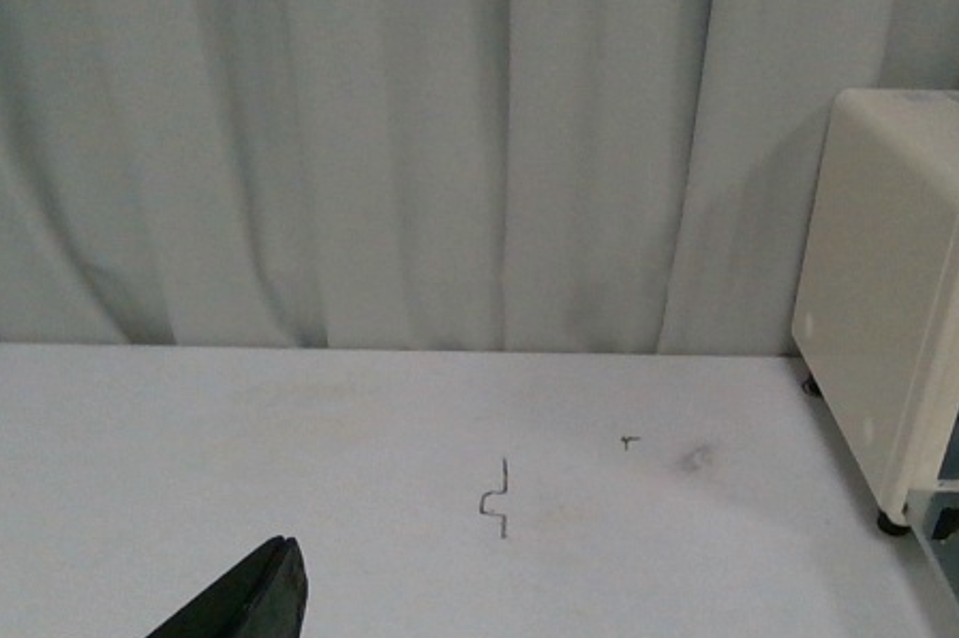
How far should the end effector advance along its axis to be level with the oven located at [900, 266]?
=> Roughly 31.4 cm ahead of the tips.
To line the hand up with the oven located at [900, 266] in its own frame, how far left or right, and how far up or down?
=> In the tool frame, pointing the fingers straight at the oven located at [900, 266] calls for a shift of 16.3 cm to the right and 10.1 cm down.
